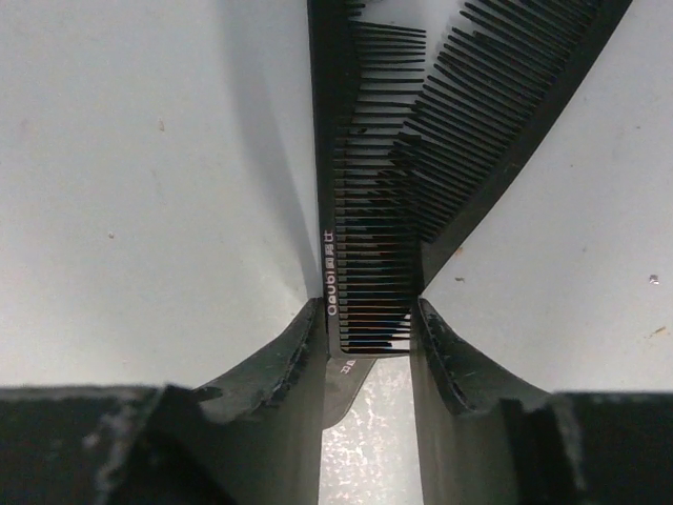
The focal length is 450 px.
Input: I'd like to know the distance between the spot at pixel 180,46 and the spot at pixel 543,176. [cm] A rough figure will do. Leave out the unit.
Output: 10
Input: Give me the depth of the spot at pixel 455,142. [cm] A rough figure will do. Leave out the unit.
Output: 12
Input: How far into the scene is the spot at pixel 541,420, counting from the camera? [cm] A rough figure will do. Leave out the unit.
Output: 3
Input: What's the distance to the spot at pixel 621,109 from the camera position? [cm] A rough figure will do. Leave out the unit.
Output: 11
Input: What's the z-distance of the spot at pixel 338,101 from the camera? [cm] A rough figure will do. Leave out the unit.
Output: 11
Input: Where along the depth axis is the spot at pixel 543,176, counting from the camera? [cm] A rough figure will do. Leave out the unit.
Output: 13
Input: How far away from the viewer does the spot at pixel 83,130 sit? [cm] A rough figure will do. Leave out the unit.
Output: 12
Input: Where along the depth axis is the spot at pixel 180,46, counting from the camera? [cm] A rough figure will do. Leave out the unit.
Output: 11
